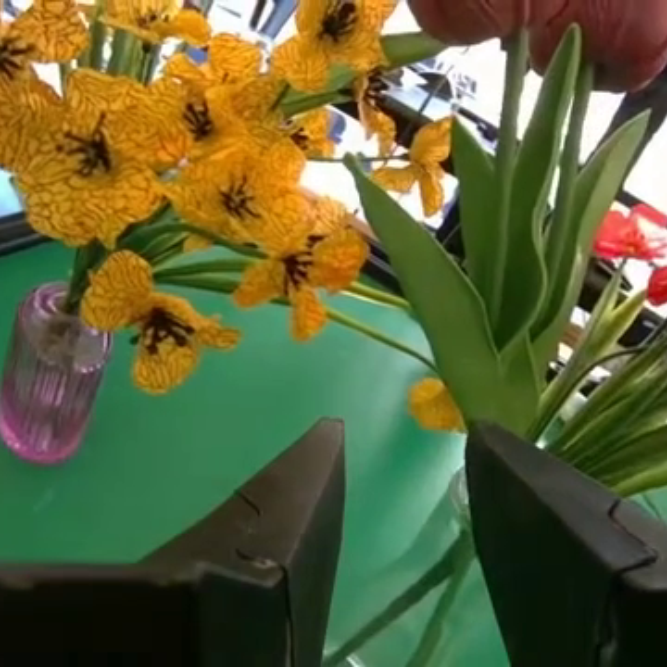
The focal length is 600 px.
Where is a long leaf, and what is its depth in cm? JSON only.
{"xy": [438, 289], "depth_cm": 13.9}
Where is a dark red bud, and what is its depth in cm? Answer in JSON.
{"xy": [629, 26], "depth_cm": 14.3}
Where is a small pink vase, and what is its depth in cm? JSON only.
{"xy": [60, 352], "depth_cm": 28.2}
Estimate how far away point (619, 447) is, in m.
0.203
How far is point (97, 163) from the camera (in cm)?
12.4
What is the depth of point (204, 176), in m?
0.137
